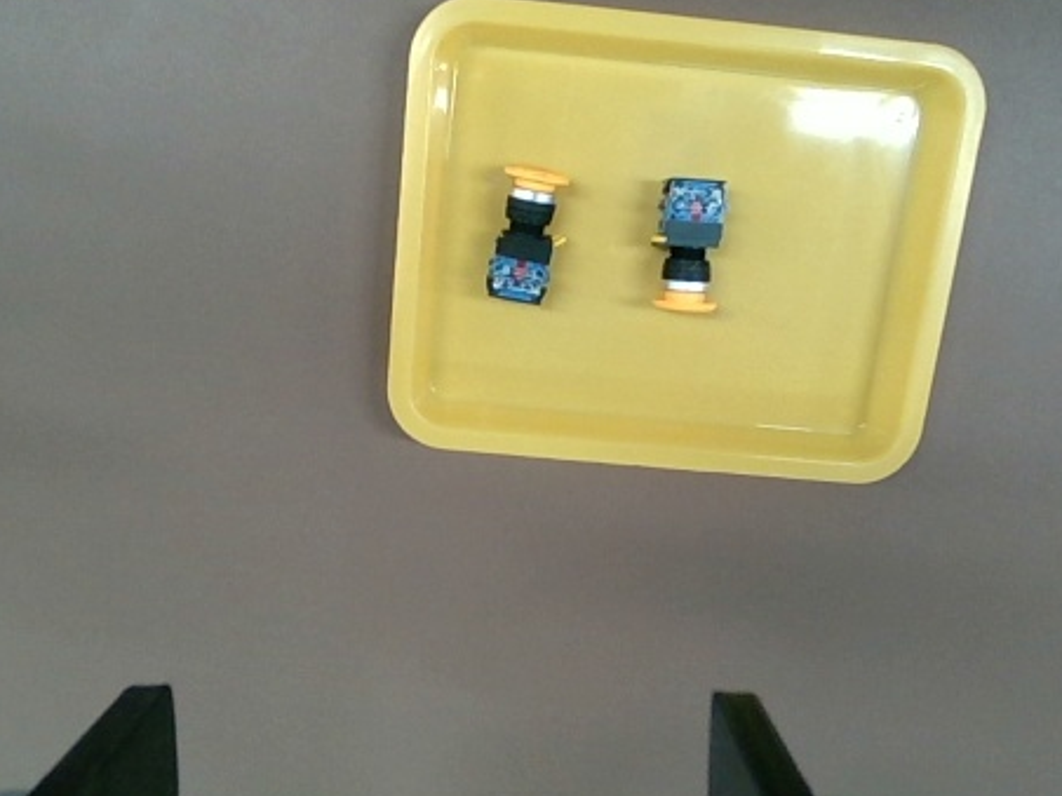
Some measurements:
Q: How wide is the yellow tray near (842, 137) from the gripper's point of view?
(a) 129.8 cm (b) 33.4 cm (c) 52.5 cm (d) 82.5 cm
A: (b) 33.4 cm
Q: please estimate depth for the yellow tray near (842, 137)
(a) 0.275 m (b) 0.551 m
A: (b) 0.551 m
